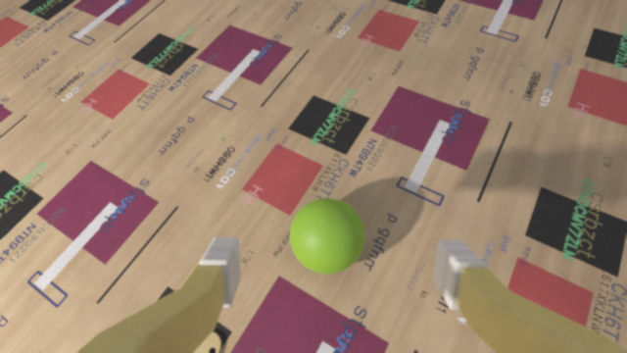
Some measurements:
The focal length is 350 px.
Input: How far laterally do the gripper fingers have to travel to be aligned with the ball located at column 327, row 235? Use mm.
Output: left 1
Input: How far does the hand need to go straight ahead to be even with the ball located at column 327, row 235? Use mm. Just the number.
Output: 54
Input: From the camera, how far is the spot at pixel column 574, row 250? Use mm. Just the number.
Output: 206
Input: In this wrist-cam shot, is the spot at pixel column 135, row 192 on the left or the right side of the fingers?
Output: left
Input: Hey, is the spot at pixel column 588, row 324 within 300 millimetres of your fingertips right now? (Y/N)
Output: Y
Input: Lateral offset direction of the spot at pixel column 574, row 250 relative to the TCP: left or right?
Output: right
